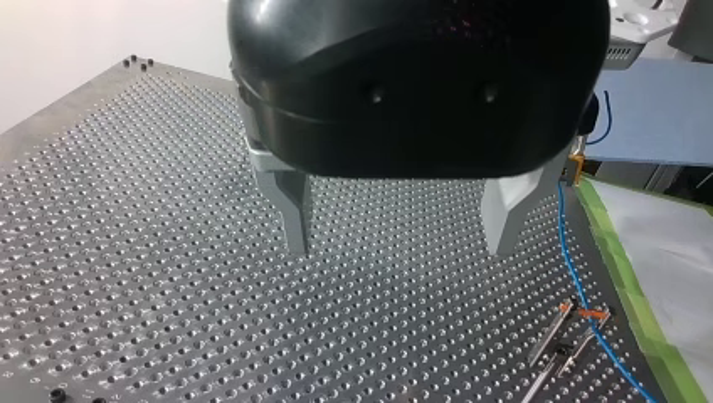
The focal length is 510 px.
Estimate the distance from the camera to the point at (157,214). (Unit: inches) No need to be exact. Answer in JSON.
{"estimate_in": 22}
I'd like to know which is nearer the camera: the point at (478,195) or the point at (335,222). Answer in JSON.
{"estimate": "point at (335,222)"}
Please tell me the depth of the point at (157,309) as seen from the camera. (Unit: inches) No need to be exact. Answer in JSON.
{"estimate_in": 18}
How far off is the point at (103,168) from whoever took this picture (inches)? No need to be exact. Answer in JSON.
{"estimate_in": 24}
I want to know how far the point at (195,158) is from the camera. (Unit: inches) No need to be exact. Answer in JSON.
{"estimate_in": 27}
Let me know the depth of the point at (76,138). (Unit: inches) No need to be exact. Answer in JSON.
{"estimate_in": 26}
